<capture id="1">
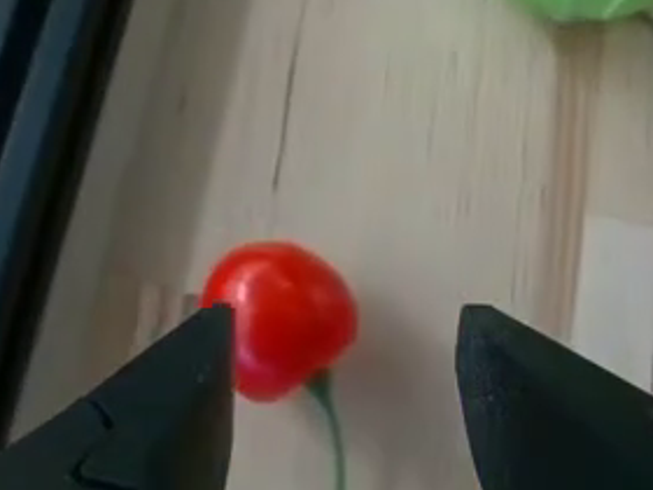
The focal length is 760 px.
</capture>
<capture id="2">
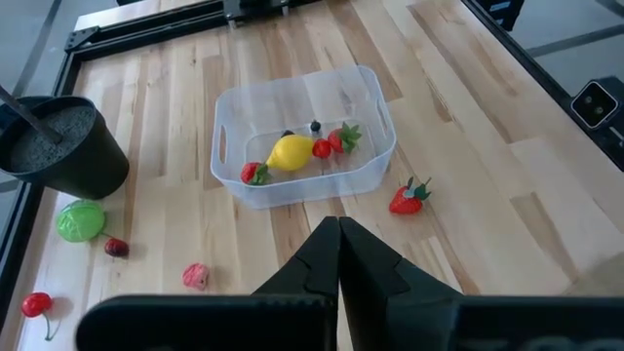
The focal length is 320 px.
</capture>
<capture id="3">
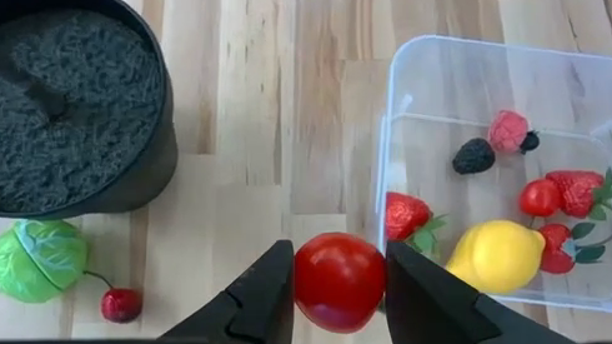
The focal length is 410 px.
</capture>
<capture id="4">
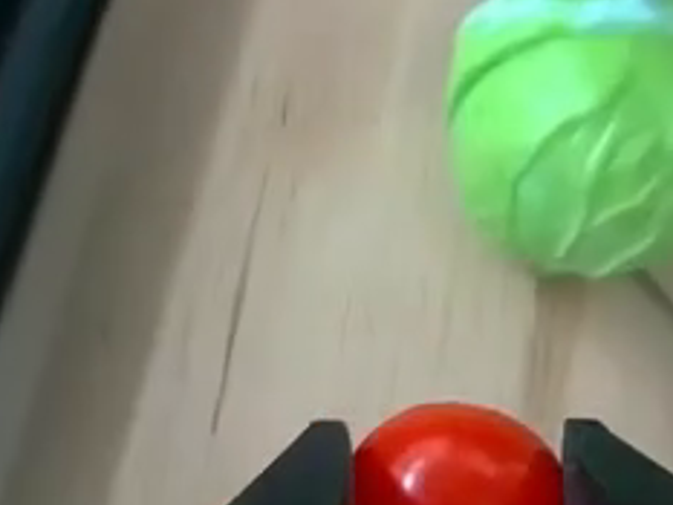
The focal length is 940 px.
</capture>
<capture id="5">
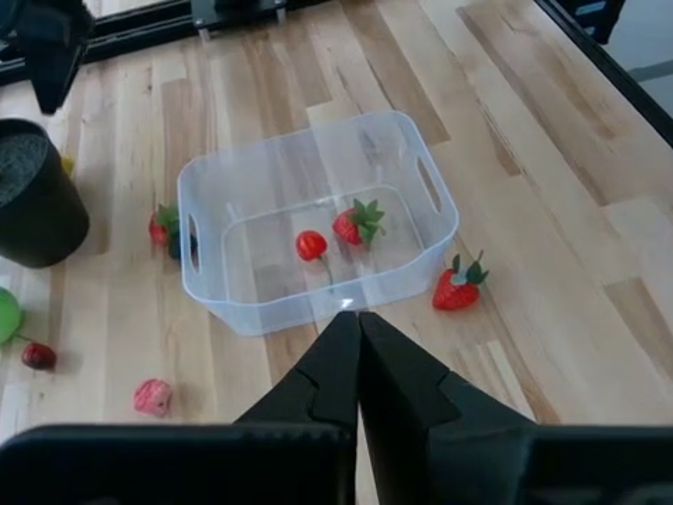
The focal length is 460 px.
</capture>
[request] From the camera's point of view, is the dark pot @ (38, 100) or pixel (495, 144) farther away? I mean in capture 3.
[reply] pixel (495, 144)
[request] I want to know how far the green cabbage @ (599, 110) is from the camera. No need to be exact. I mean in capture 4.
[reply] roughly 5 in
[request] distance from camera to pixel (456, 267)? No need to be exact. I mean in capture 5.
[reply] roughly 14 in
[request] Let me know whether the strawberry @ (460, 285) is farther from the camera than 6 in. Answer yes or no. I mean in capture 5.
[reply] yes
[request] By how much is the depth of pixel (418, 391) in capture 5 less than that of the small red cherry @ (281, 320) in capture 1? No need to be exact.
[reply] 2 in
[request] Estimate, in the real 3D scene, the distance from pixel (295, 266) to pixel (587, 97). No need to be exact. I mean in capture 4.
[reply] roughly 2 in
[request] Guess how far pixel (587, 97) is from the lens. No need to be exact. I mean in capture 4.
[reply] roughly 5 in
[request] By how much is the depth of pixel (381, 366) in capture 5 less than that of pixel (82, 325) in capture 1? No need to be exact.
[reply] 2 in
